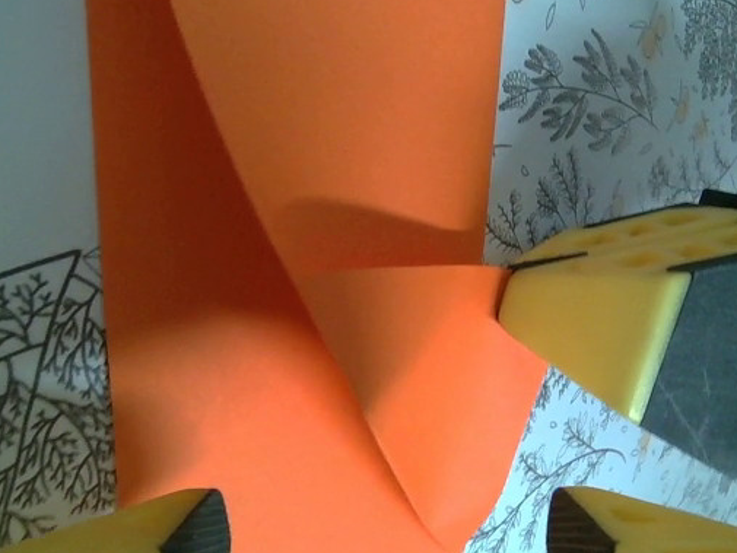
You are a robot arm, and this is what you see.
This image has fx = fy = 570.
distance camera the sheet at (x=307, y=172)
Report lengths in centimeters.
About 11.3 cm
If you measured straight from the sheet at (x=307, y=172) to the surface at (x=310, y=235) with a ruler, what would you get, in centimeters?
About 1.2 cm
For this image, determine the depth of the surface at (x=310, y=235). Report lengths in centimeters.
About 11.6 cm
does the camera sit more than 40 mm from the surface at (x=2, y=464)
Yep
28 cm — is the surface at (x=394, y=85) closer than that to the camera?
Yep
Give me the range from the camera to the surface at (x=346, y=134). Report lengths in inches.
About 4.6 in
